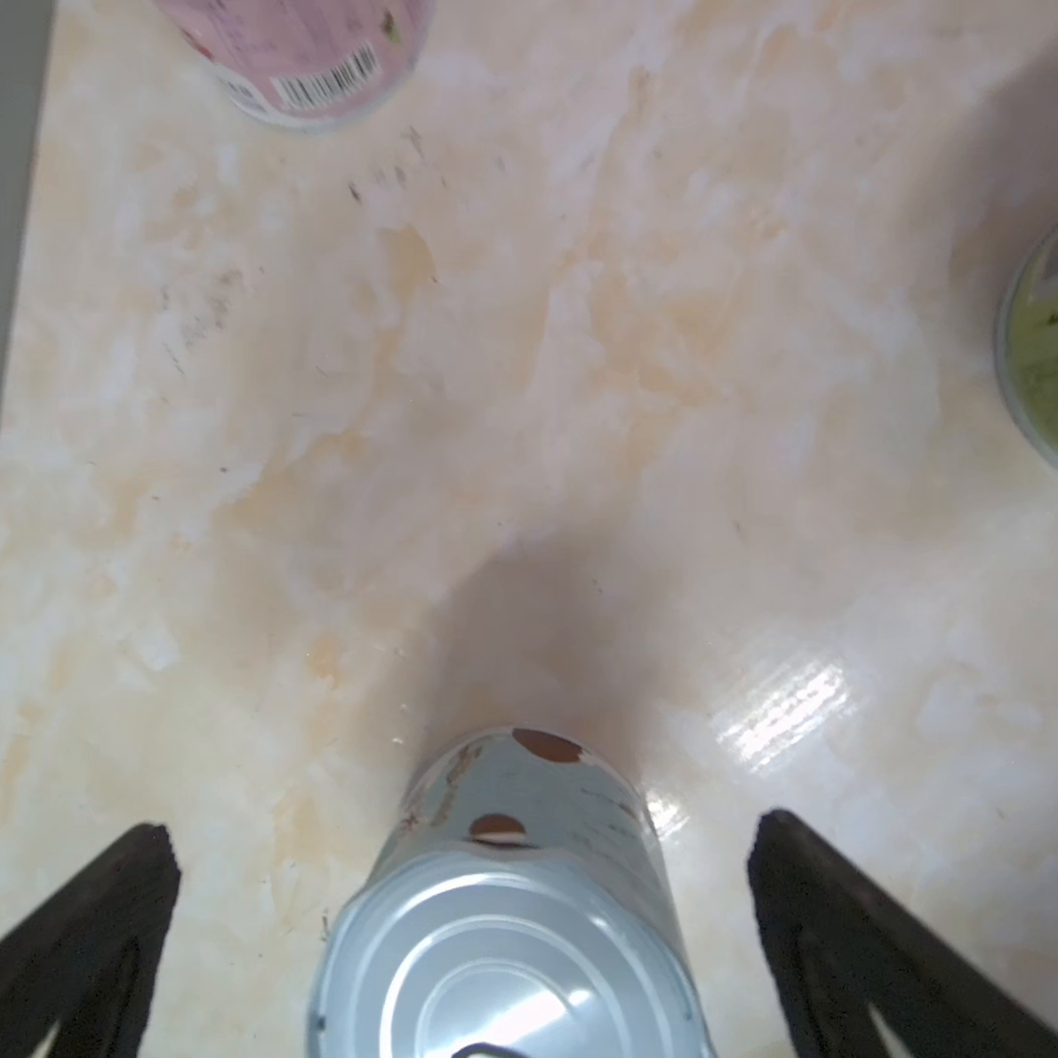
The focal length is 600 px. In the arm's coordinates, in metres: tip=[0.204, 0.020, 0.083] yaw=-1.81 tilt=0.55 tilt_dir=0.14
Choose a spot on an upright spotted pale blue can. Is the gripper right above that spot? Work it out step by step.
Upright spotted pale blue can: pixel (508, 922)
Going straight down, the gripper lands at: (506, 722)
Gap right in the picture ≈ 0.007 m
Gap up in the picture ≈ -0.020 m
Picture right, in the arm's axes = (cos(yaw), sin(yaw)) = (cos(-1.81), sin(-1.81)) = (-0.237, -0.972)
Picture up, in the arm's axes = (-sin(yaw), cos(yaw)) = (0.972, -0.237)
Move = gap right × picture right + gap up × picture up = 0.007 × (-0.237, -0.972) + (-0.020) × (0.972, -0.237) = (-0.021, -0.002) m
New position = tip + move = (0.204, 0.020) + (-0.021, -0.002) = (0.183, 0.018) m
Length of the move = √((-0.021)² + (-0.002)²) = 0.021 m
Lined up (within 0.02 m)? 0.021 ≥ 0.02, so no
